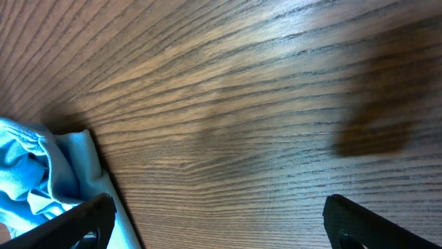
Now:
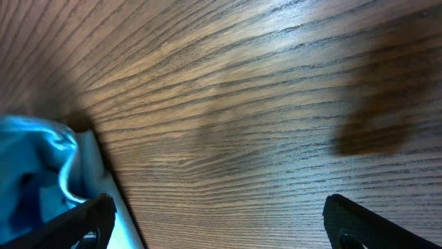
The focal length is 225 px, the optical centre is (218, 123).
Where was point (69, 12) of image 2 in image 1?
[73, 14]
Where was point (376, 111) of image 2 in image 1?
[376, 118]
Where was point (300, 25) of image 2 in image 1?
[302, 32]
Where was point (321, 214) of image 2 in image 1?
[321, 217]
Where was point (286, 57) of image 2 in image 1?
[288, 63]
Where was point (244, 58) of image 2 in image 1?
[247, 63]
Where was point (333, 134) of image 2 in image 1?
[334, 139]
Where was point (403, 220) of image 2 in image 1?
[403, 225]
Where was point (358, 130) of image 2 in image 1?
[358, 136]
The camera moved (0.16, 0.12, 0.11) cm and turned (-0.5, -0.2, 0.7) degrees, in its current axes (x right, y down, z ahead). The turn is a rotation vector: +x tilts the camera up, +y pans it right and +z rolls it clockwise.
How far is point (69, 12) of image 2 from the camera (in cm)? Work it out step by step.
In image 1: (73, 14)
Lens distortion: small
Corrected for the turn = (73, 14) rotated by (0.5, 0.2, -0.7) degrees = (72, 14)
Disparity in x = 72 - 69 = 3 px, too small to triangulate
Depth by eye: about 14.9 cm
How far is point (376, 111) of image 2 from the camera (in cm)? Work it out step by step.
In image 1: (376, 118)
Lens distortion: small
Corrected for the turn = (376, 118) rotated by (0.5, 0.2, -0.7) degrees = (377, 114)
Disparity in y = 114 - 111 = 3 px, too small to triangulate
Depth by eye: about 9.6 cm
